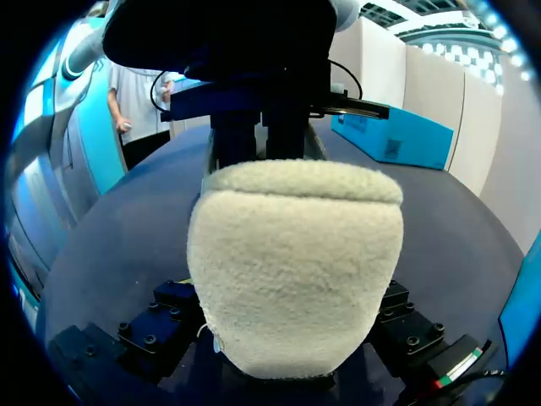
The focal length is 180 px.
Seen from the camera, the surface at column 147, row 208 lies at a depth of 8.5 inches.
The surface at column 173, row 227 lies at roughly 7.4 inches from the camera.
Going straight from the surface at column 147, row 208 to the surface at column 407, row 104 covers 93.9 inches.
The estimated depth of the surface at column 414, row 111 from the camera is 54.8 inches.
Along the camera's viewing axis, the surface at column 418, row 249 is 6.3 inches out.
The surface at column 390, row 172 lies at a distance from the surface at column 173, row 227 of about 15.9 inches.
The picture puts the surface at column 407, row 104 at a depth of 56.0 inches.
